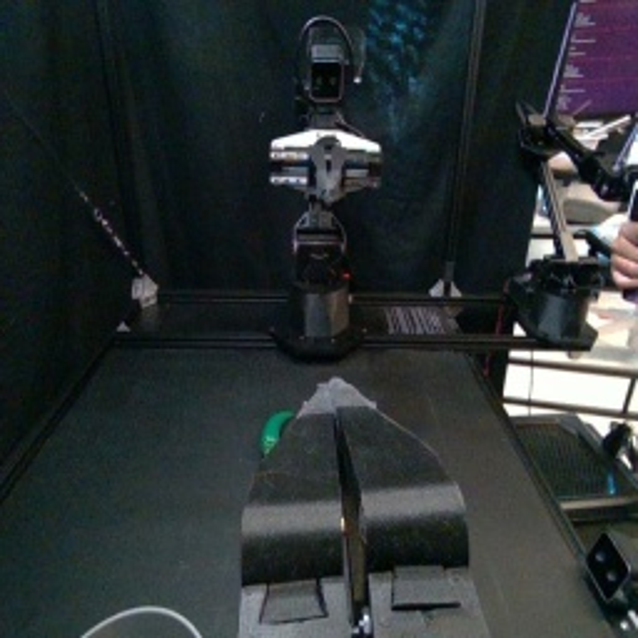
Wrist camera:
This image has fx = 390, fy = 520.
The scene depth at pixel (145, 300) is 105 cm.
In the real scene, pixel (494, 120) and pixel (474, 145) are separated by 6 cm, point to point.
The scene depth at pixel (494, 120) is 99 cm.
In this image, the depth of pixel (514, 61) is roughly 95 cm.
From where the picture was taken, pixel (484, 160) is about 102 cm away.
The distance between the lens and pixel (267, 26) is 92 cm.
